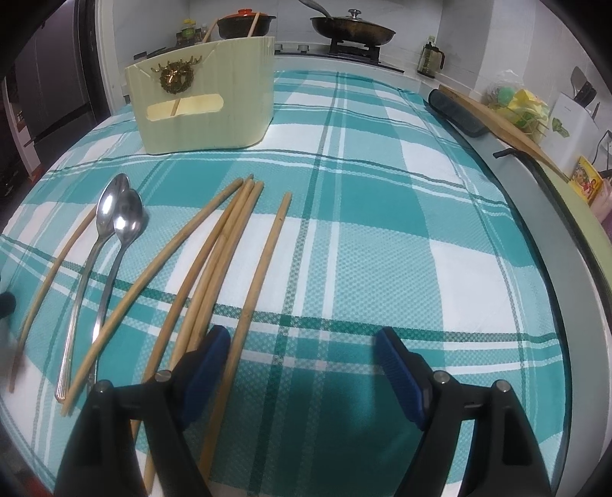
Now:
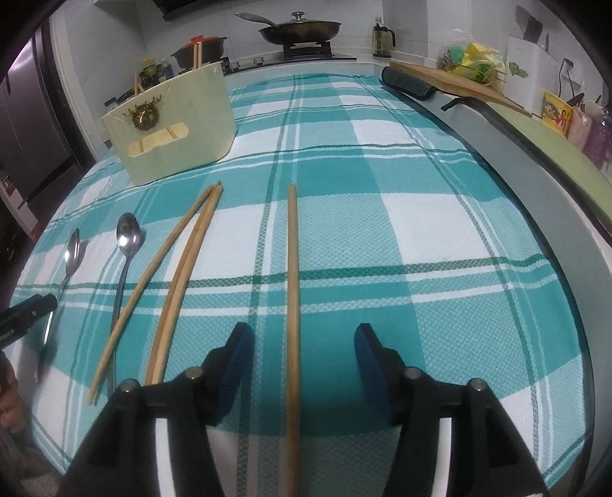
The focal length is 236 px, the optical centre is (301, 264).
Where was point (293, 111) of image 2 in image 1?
[337, 111]
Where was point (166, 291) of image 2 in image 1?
[168, 306]
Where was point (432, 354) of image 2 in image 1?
hidden
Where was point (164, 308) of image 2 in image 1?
[164, 329]
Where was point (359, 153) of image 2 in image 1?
[407, 182]
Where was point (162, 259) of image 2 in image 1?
[166, 259]
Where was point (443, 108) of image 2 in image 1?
[495, 154]
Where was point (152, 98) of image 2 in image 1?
[190, 58]
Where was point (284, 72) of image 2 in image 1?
[328, 67]
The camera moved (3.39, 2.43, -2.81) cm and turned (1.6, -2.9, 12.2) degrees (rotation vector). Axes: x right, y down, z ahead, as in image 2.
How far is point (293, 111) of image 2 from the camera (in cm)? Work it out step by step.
In image 1: (337, 111)
Lens distortion: too large to triangulate
Estimated depth ≈ 33.9 cm
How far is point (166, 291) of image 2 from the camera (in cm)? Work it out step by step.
In image 1: (168, 306)
Lens distortion: too large to triangulate
Estimated depth ≈ 15.4 cm
